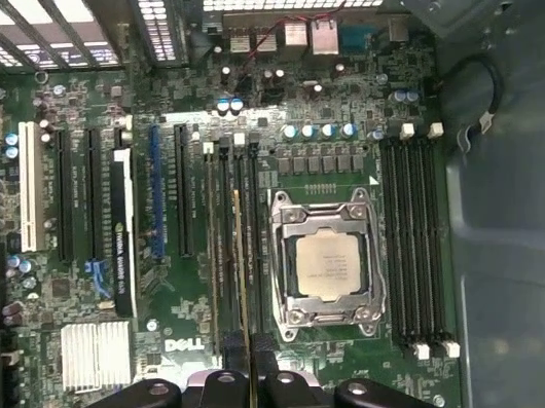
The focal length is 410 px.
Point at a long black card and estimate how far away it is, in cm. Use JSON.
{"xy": [121, 239], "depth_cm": 21.1}
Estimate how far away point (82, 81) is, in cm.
28.5
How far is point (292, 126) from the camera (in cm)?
27.9
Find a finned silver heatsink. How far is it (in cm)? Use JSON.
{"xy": [97, 354], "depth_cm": 26.7}
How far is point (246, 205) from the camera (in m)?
0.283
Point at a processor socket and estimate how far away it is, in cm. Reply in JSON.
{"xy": [324, 264], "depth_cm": 27.6}
